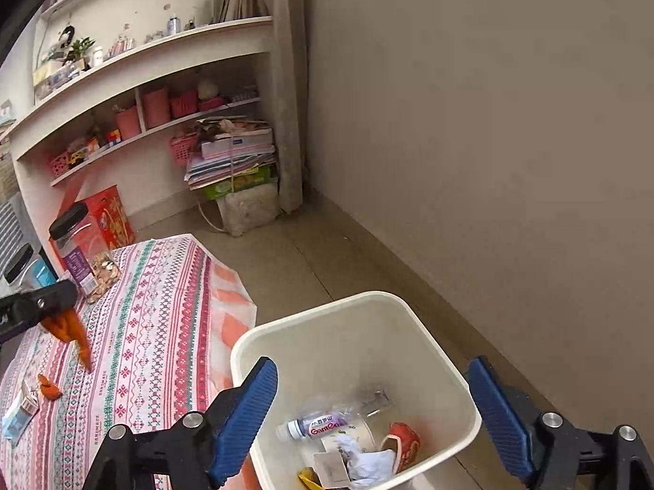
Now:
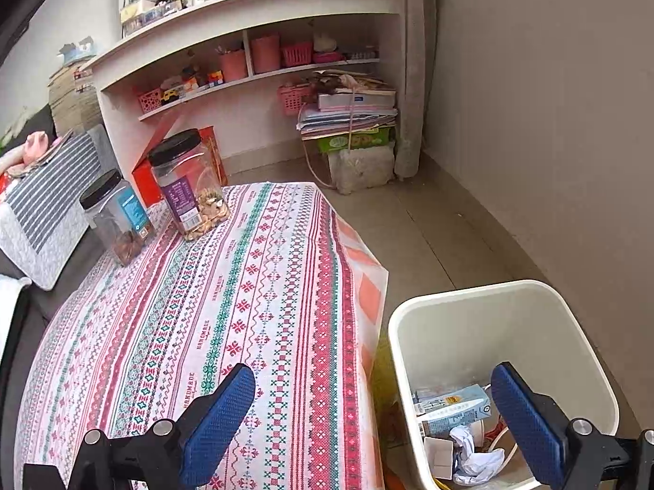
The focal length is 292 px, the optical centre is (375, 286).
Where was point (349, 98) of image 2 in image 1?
[229, 143]
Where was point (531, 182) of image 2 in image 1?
[396, 193]
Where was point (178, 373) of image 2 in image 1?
[88, 417]
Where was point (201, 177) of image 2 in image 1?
[91, 245]
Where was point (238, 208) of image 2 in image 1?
[127, 268]
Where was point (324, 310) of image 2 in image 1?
[184, 350]
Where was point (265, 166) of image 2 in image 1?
[170, 217]
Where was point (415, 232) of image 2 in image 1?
[301, 263]
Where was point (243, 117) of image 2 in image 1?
[143, 173]
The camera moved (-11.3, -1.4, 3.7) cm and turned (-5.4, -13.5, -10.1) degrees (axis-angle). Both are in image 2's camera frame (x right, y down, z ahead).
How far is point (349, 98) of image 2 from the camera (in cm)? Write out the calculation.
In image 1: (229, 143)
Lens distortion: too large to triangulate
Estimated depth ≈ 77.6 cm
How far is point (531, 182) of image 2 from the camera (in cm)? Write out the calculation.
In image 1: (396, 193)
Lens distortion: too large to triangulate
Estimated depth ≈ 55.6 cm
